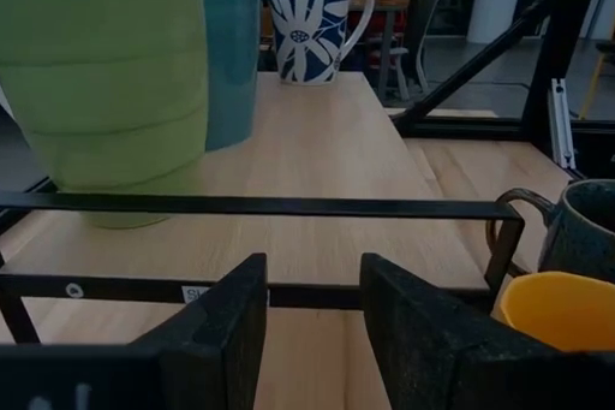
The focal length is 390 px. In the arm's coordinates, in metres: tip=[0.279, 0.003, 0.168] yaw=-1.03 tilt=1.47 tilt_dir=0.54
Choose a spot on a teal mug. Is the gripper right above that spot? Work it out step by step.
Teal mug: pixel (585, 229)
Going straight down, the gripper lands at: (317, 343)
Gap right in the image ≈ 0.183 m
Gap up in the image ≈ 0.127 m
Image right, in the arm's axes = (cos(yaw), sin(yaw)) = (cos(-1.03), sin(-1.03)) = (0.515, -0.857)
Image up, in the arm's axes = (-sin(yaw), cos(yaw)) = (0.857, 0.515)
Move = gap right × image right + gap up × image up = 0.183 × (0.515, -0.857) + 0.127 × (0.857, 0.515) = (0.203, -0.091) m
New position = tip + move = (0.279, 0.003) + (0.203, -0.091) = (0.482, -0.088) m
Distance to move = √(0.203² + (-0.091)²) = 0.222 m
Lined up (within 0.02 m)? 0.222 ≥ 0.02, so no
